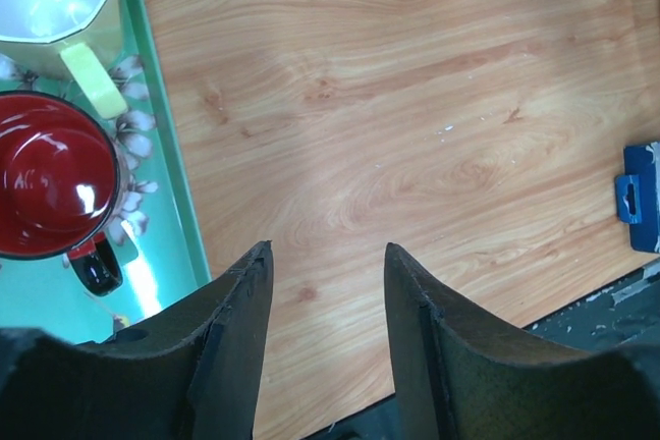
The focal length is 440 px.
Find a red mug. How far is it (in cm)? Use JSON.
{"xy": [25, 167], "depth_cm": 24.6}
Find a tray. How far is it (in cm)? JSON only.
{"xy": [10, 292], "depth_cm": 29.9}
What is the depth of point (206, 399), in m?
0.07
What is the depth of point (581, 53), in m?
0.46
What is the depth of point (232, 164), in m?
0.35
